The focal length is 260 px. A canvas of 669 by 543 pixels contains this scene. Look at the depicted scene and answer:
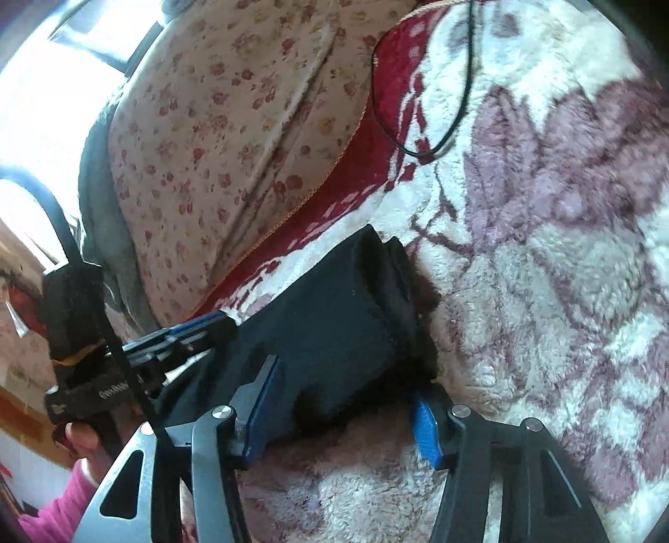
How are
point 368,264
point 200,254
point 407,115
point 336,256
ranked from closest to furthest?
point 368,264, point 336,256, point 407,115, point 200,254

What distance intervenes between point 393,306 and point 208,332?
13.1 centimetres

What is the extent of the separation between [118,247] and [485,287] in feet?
2.590

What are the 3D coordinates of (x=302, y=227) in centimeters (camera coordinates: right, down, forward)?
(-4.4, -8.9, 32.4)

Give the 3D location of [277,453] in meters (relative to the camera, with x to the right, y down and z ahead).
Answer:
(-0.036, 0.097, 0.136)

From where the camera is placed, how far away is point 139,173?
404 mm

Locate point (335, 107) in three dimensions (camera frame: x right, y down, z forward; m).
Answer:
(-0.001, -0.254, 0.279)

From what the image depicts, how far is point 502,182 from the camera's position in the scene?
9.3cm

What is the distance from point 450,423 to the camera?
71mm

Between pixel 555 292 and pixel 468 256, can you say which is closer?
pixel 555 292

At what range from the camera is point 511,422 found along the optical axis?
0.076 m

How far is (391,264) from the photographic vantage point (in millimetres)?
130

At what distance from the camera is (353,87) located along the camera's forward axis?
10.13 inches

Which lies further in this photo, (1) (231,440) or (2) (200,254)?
(2) (200,254)

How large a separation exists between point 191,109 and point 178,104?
3.6 cm

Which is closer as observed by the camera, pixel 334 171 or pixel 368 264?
pixel 368 264

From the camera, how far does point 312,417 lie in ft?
0.377

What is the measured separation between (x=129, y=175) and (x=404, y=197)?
0.611 meters

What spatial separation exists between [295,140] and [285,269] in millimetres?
199

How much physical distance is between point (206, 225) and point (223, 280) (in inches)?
4.50

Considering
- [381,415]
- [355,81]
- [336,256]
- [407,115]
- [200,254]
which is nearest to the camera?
[381,415]

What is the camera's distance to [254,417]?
76 millimetres

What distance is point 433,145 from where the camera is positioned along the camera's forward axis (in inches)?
6.23
